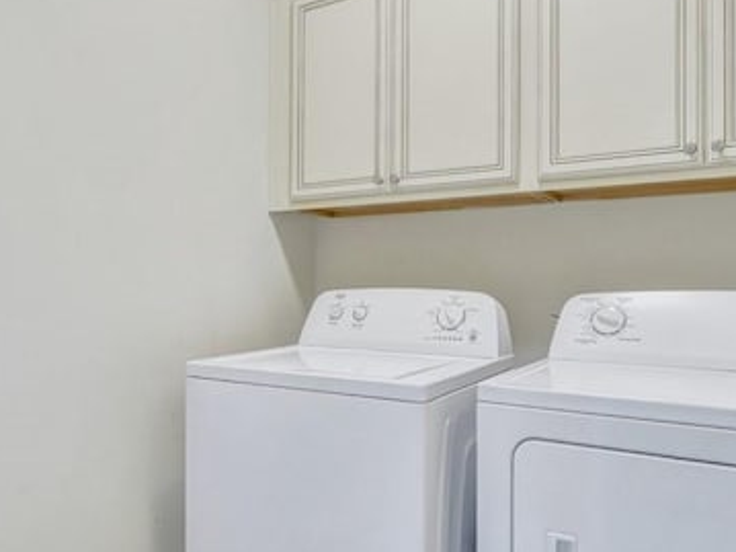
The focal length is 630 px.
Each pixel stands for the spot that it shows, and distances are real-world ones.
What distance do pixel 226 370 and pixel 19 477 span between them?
514mm

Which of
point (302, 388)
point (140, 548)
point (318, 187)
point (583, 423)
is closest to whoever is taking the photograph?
point (583, 423)

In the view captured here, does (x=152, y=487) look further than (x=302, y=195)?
No

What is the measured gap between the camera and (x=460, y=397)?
1423 mm

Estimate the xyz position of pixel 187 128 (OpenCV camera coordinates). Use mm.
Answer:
(-530, -430, 1810)

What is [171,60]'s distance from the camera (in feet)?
5.76

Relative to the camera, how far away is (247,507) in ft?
4.82

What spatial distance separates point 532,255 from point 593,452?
974 millimetres

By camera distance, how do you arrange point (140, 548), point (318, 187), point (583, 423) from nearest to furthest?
point (583, 423), point (140, 548), point (318, 187)

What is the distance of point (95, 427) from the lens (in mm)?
1533

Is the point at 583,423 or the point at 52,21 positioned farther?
the point at 52,21

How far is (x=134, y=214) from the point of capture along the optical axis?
1.64m

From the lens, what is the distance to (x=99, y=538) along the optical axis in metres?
1.55

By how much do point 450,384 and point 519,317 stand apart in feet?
2.49

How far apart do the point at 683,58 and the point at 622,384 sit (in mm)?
825

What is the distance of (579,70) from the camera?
171 cm

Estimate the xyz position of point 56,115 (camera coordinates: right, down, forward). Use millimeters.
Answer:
(-737, -377, 1438)

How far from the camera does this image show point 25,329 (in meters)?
1.37

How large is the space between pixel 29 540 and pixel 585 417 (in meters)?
1.23

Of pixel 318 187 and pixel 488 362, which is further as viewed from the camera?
pixel 318 187

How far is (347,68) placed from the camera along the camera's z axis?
80.4 inches

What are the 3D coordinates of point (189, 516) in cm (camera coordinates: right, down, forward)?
(-45, 60, 156)

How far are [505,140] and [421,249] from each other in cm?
57
